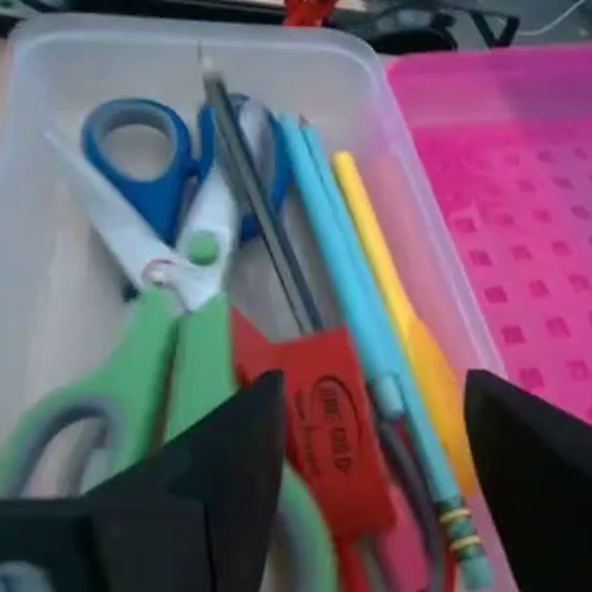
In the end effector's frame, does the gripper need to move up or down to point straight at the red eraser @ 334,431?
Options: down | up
down
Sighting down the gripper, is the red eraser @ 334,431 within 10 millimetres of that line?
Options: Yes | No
No
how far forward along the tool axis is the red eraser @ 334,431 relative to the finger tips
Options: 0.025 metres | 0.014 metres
0.014 metres
